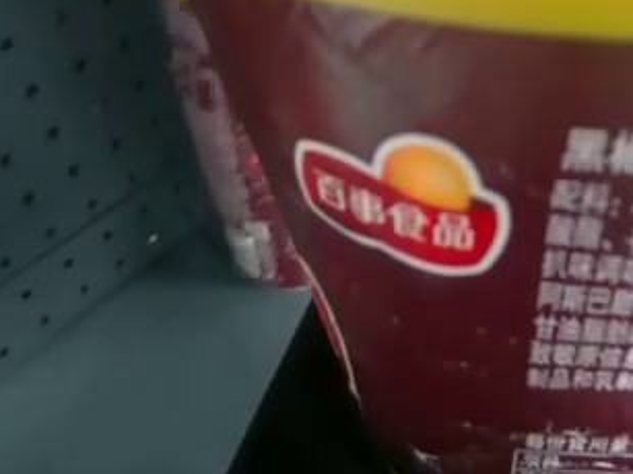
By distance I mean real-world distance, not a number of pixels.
How far is pixel x=56, y=229 located from pixel x=77, y=365? Tell me briefly. 0.085 m
How much larger is the depth of pixel x=77, y=365 than that of pixel x=114, y=95? Tell me briefly. 0.062 m more distance.
Is it pixel x=52, y=104 or pixel x=186, y=289 that's farther from the camera? Tell me briefly. I'd go with pixel x=186, y=289.
Now find how far pixel x=186, y=289 is from pixel x=52, y=104. Tell me briefly. Roughly 0.145 m in a straight line.
Estimate the true distance between pixel x=137, y=9 and pixel x=64, y=182. Tell me briefly. Straight line: 0.083 m.
What is the distance between the camera and pixel x=137, y=9? Tell me briefly. 0.313 m.
